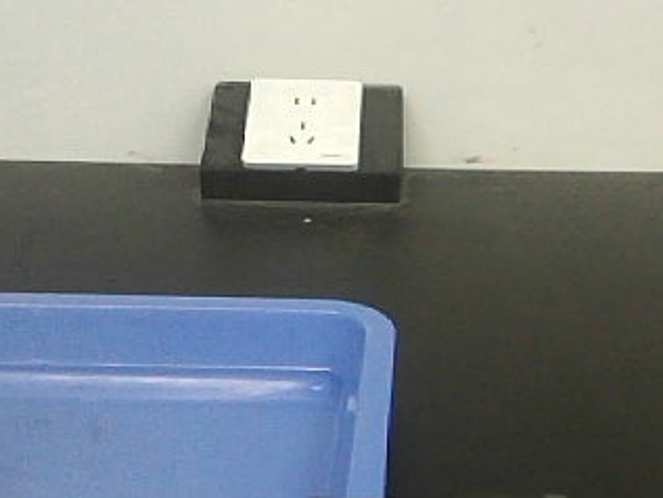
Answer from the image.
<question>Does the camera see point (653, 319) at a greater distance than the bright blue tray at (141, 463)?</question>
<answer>yes</answer>
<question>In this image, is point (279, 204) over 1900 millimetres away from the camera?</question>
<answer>no</answer>
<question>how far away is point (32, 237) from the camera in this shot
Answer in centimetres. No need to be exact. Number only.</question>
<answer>71</answer>
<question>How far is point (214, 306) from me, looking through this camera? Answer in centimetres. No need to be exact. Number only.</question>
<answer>54</answer>
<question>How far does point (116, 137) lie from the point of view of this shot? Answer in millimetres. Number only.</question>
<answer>893</answer>
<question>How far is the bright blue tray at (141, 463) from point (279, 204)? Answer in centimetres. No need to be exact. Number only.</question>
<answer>35</answer>
